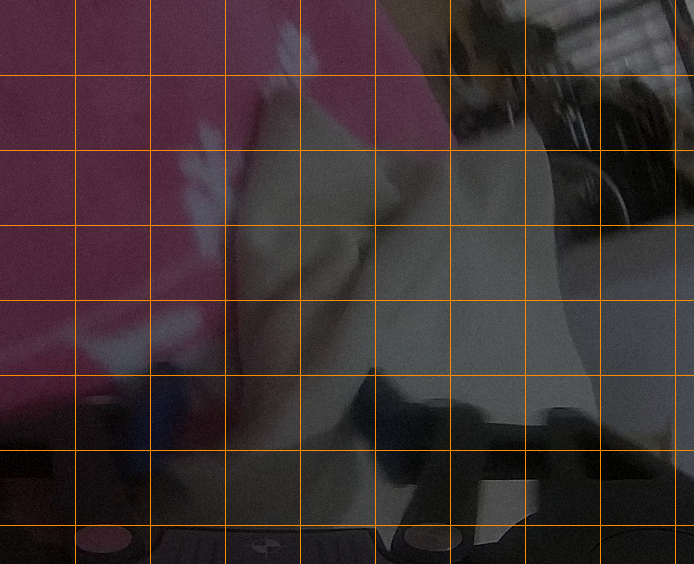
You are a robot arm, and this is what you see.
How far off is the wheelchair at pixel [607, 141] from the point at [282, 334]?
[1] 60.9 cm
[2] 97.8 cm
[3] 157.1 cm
3
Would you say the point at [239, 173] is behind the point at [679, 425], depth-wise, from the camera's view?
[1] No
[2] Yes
1
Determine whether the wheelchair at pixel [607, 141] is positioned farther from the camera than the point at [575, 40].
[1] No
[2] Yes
1
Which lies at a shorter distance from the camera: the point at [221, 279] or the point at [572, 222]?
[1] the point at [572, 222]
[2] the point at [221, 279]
2
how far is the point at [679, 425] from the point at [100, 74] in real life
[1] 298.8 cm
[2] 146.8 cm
2
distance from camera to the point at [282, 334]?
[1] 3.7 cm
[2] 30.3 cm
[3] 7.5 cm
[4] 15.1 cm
4
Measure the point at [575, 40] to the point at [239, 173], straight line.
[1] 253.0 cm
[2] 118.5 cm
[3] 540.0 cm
1
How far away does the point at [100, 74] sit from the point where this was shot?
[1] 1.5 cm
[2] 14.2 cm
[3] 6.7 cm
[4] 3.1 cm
2
